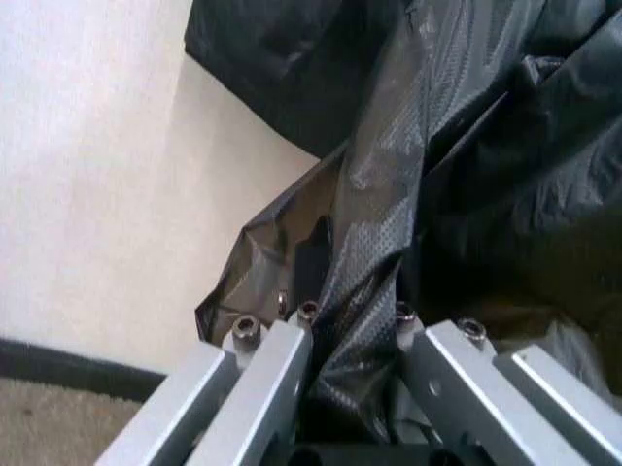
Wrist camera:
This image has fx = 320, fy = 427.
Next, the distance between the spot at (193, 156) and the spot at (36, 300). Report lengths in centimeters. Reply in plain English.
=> The distance from the spot at (193, 156) to the spot at (36, 300) is 23.5 cm.
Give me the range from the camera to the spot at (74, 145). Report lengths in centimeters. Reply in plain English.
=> The camera is separated from the spot at (74, 145) by 28.3 cm.
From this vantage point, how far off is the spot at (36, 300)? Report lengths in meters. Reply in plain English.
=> The estimated depth of the spot at (36, 300) from the camera is 0.359 m.
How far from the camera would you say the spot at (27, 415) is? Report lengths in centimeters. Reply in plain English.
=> The depth of the spot at (27, 415) is 39.5 cm.
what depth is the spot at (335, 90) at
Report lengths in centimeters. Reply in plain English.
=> The z-distance from the camera to the spot at (335, 90) is 23.7 cm.
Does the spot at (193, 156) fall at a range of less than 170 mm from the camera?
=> No
